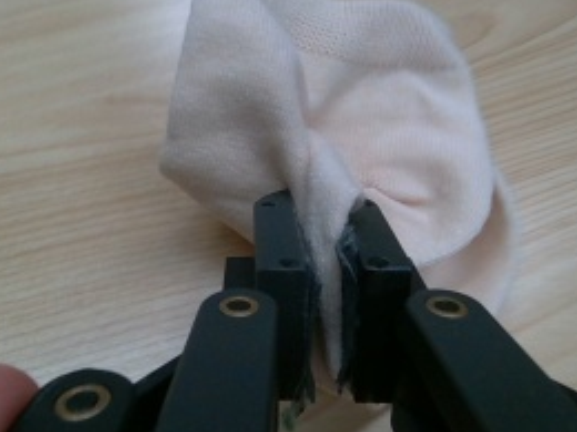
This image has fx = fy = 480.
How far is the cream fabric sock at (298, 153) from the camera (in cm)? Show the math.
Actual size ≈ 7.2 cm
Opposite edges: (192, 194), (474, 87)
Size in the image = sqrt((474 - 192)^2 + (194 - 87)^2) = 302 px
Depth = focal length * actual size / size in the image = 480 * 7.2 / 302 = 11.4 cm
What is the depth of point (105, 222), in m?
0.131
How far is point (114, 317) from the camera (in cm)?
11.9
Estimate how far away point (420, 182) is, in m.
0.107
